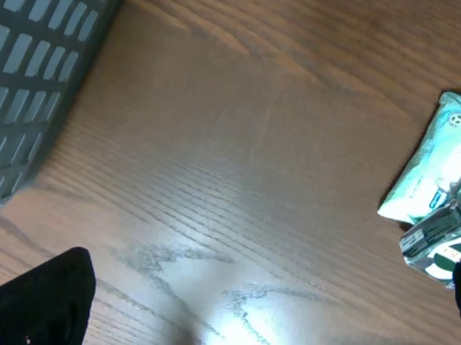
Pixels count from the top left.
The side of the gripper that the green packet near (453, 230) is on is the right.
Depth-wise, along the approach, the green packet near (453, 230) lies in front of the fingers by 15.8 cm.
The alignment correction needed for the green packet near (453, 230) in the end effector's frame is 14.3 cm to the right and 11.9 cm down.
